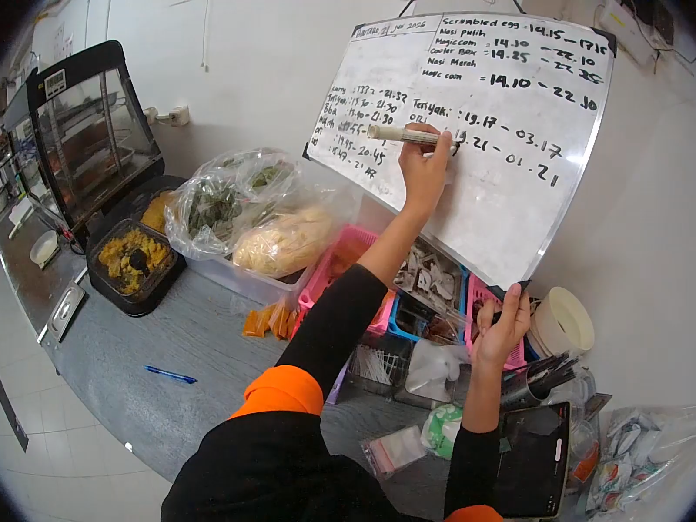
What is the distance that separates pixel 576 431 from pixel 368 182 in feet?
2.550

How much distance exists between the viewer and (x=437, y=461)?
0.407 metres

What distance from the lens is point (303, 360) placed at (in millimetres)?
287

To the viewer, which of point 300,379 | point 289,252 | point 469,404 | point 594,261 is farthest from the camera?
point 594,261

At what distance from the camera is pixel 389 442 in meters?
0.438

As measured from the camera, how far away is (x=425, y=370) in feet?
1.635

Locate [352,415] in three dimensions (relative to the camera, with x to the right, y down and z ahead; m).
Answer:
(0.007, 0.309, 0.470)

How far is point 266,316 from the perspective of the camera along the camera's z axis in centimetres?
54.3

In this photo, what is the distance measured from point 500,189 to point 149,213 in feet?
2.911

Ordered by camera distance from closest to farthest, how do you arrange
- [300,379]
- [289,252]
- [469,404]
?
[300,379] → [469,404] → [289,252]

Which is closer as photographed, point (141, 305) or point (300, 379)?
point (300, 379)

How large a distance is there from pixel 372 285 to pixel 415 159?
159 millimetres

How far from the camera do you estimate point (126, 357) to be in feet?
1.411

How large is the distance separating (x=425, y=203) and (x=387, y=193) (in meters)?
0.137

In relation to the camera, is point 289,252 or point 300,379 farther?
point 289,252

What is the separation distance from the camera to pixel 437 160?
0.284 m

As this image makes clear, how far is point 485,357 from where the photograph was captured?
0.817 feet

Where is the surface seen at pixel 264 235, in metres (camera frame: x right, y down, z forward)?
(-0.165, -0.051, 0.506)

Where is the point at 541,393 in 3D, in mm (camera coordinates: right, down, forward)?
(432, 292, 425)

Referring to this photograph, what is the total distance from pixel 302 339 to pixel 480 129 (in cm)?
34.4

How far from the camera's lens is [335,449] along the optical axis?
41.3cm

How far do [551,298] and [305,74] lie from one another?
103.8cm

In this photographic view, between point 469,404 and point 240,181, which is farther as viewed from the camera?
point 240,181
